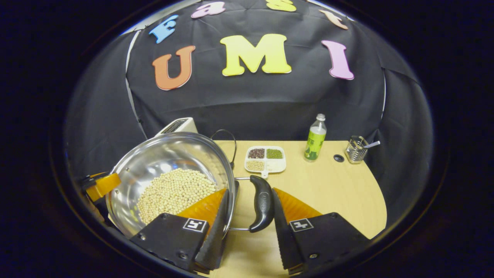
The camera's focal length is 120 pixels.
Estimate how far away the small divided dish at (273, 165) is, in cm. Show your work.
Physical size ~ 16.1 cm
Opposite edges: (244, 162), (285, 162)
Size in the image = 285 - 244 = 41 px
Distance from the camera = focal length * physical size / size in the image = 120 * 16.1 / 41 = 47.1 cm
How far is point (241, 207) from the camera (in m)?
0.316
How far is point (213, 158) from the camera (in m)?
0.192
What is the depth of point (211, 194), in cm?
12.5
